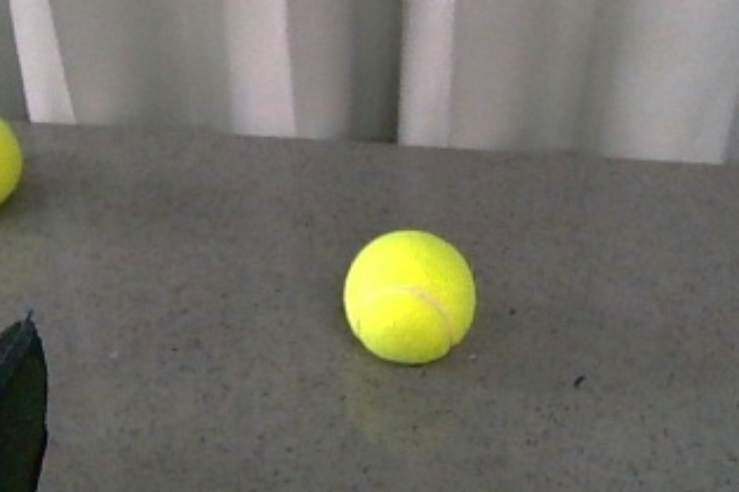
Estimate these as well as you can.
the yellow ball at (408,286) breadth:
0.07 m
the yellow ball at (408,286) depth:
0.46 m
